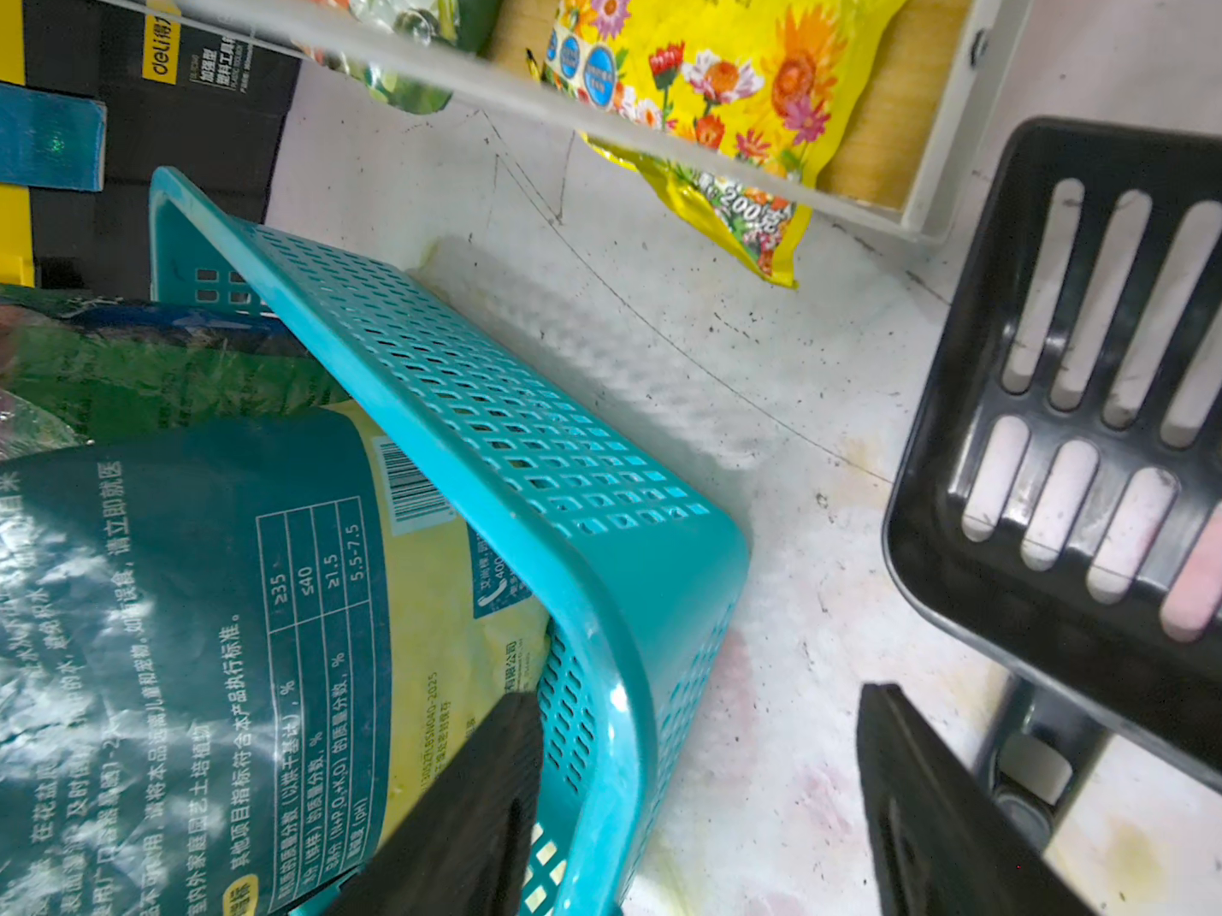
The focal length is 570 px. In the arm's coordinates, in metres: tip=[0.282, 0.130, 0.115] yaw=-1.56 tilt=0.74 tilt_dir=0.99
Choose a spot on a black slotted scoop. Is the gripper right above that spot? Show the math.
Black slotted scoop: at (1213, 458)
Spot straight below the gripper: (900, 545)
Gap right in the image ≈ 0.070 m
Gap up in the image ≈ 0.035 m
Image right, in the arm's axes = (cos(yaw), sin(yaw)) = (cos(-1.56), sin(-1.56)) = (0.011, -1.000)
Image up, in the arm's axes = (-sin(yaw), cos(yaw)) = (1.000, 0.011)
Move = gap right × image right + gap up × image up = 0.070 × (0.011, -1.000) + 0.035 × (1.000, 0.011) = (0.036, -0.070) m
New position = tip + move = (0.282, 0.130) + (0.036, -0.070) = (0.318, 0.060) m
Distance to move = √(0.036² + (-0.070)²) = 0.079 m
Lined up (within 0.02 m)? 0.079 ≥ 0.02, so no
